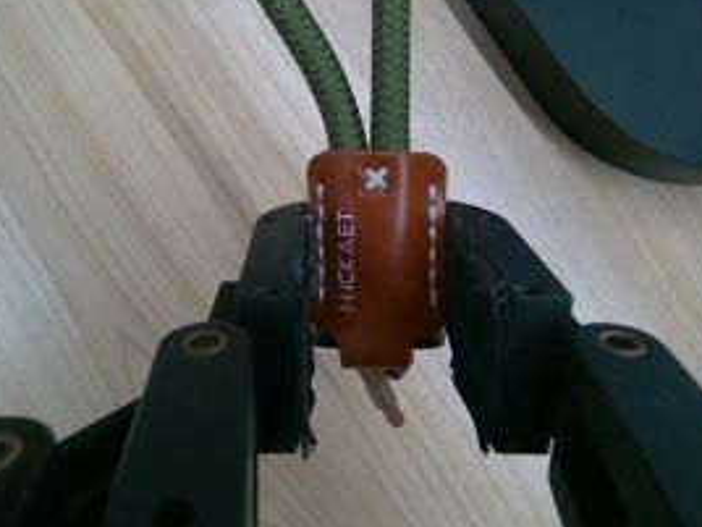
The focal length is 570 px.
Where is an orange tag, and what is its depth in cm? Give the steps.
Pixel: (373, 190)
Endpoints: (377, 153), (377, 368)
Apparent size = 368 − 153 = 215 px
Real size ≈ 3.6 cm
Distance = focal length × real size ÷ apparent size = 570 × 3.6 ÷ 215 = 9.5 cm
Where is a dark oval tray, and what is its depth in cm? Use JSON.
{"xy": [682, 19], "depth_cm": 22.8}
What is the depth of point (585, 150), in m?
0.223
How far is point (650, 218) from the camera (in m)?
0.222
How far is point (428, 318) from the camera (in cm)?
9.6
